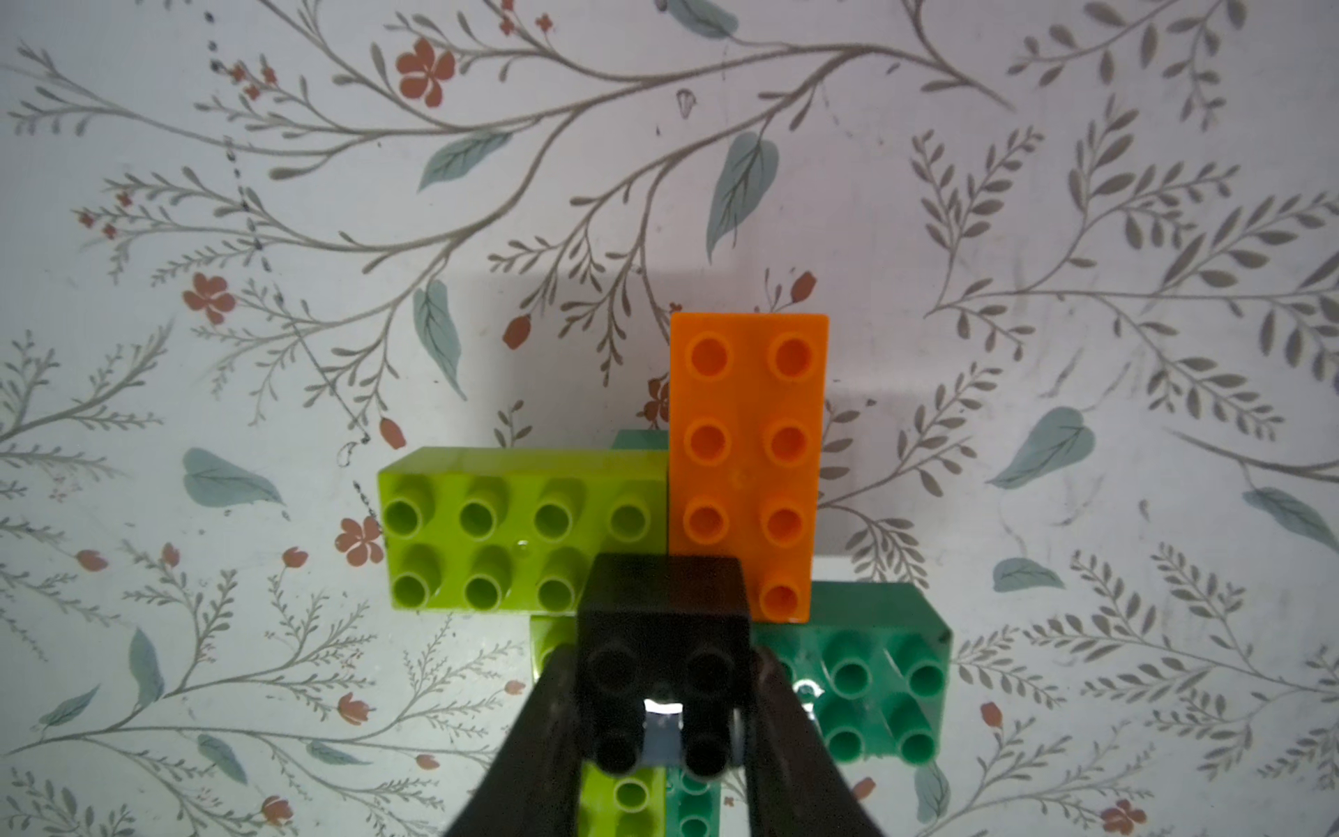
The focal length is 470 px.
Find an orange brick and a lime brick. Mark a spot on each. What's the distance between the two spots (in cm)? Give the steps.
Orange brick: at (746, 361), depth ≈ 9.5 cm
Lime brick: at (499, 521), depth ≈ 10.3 cm
Difference in the image plane ≈ 6.2 cm
Depth difference = 10.3 - 9.5 = 0.8 cm
Distance = √(difference in the image plane² + depth difference²) = √(6.2² + 0.8²) = 6.3 cm
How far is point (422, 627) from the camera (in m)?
0.16
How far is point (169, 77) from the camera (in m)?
0.13
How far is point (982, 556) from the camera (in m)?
0.15
